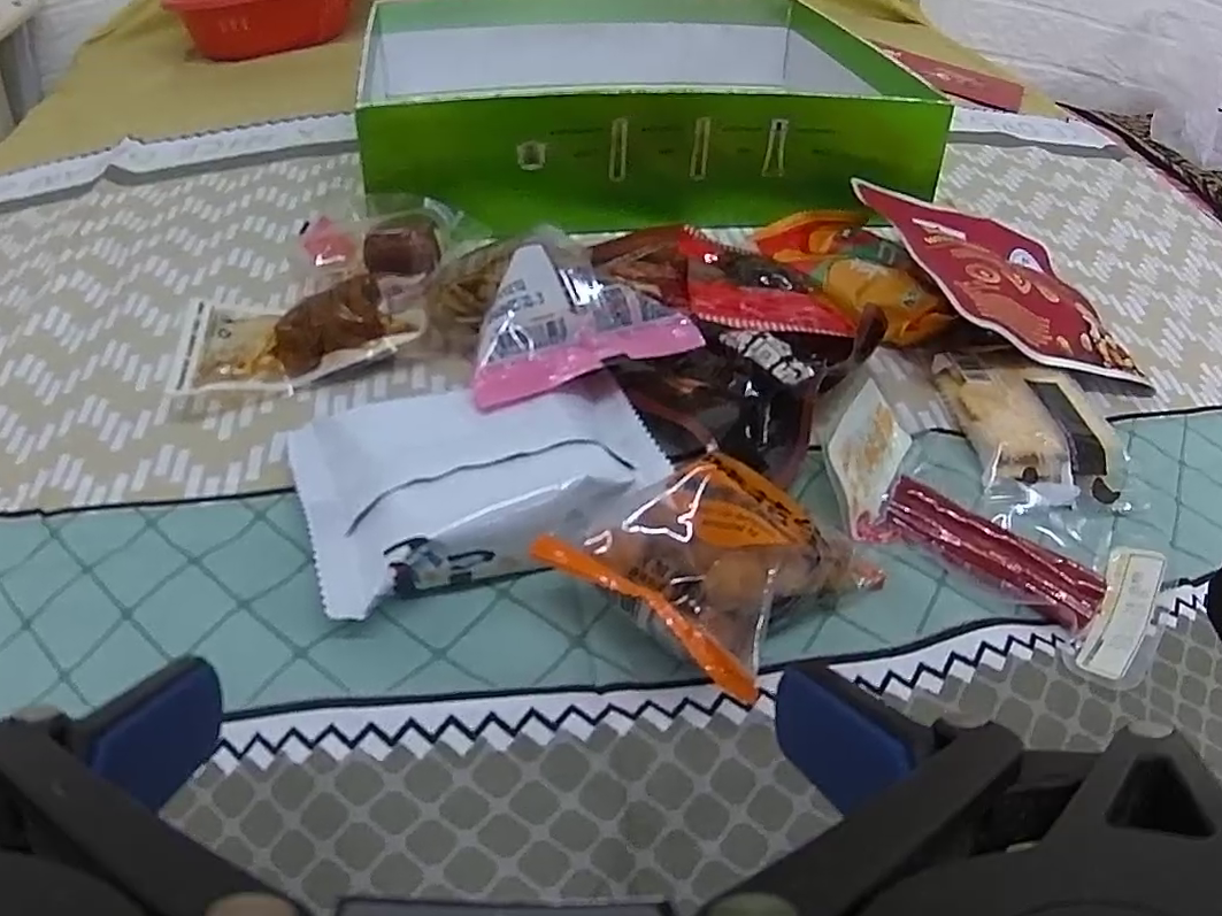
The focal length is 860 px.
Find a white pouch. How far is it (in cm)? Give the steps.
Position in the image: (425, 490)
Edges: (308, 527), (645, 430)
Apparent span = sqrt((645 - 308)^2 + (527 - 430)^2) = 351 px
Actual span ≈ 10.2 cm
Depth = focal length * actual span / apparent span = 860 * 10.2 / 351 = 25.0 cm
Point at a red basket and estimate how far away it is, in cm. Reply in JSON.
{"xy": [235, 23], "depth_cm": 60.0}
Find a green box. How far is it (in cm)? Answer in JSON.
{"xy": [585, 112], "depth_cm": 33.5}
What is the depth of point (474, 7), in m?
0.48
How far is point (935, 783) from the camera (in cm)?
7.5
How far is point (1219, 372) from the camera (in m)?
0.30
